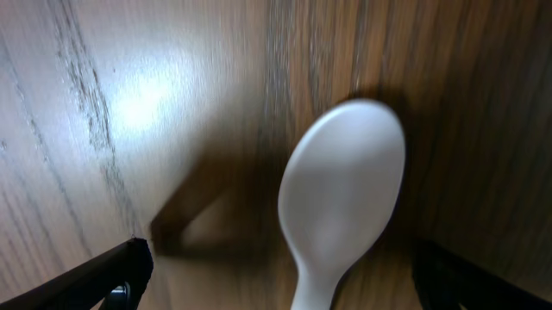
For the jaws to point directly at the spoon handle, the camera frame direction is down.
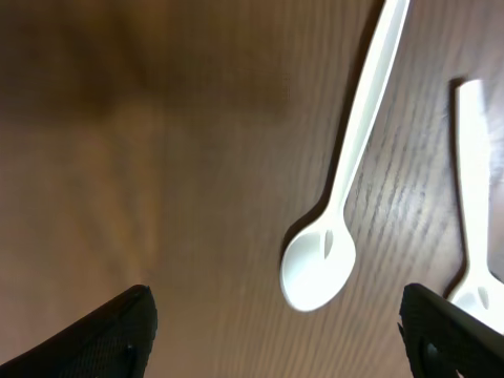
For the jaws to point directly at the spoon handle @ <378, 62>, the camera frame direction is up.
